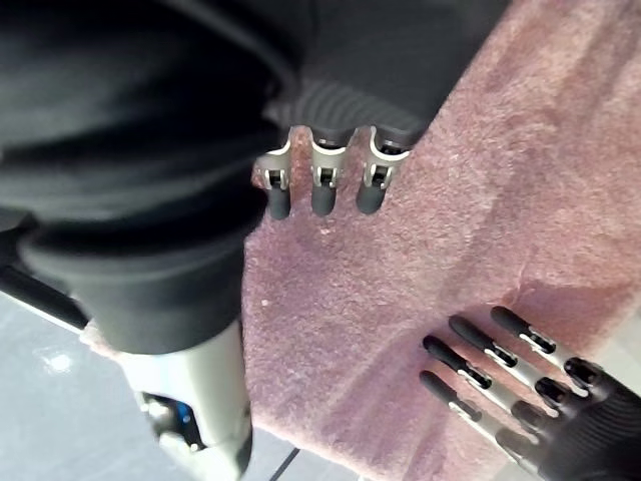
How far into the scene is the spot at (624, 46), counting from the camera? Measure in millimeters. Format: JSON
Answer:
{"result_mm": 211}
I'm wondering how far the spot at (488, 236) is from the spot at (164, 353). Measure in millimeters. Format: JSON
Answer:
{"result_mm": 218}
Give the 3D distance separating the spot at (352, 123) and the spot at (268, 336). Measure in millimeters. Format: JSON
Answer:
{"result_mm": 176}
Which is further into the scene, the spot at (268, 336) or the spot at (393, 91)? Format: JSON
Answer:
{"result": "spot at (268, 336)"}
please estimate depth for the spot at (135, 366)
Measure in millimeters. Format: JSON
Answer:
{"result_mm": 70}
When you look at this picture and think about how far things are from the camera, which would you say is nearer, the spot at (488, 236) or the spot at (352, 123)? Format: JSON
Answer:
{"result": "spot at (352, 123)"}
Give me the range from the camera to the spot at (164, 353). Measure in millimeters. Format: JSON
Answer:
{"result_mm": 69}
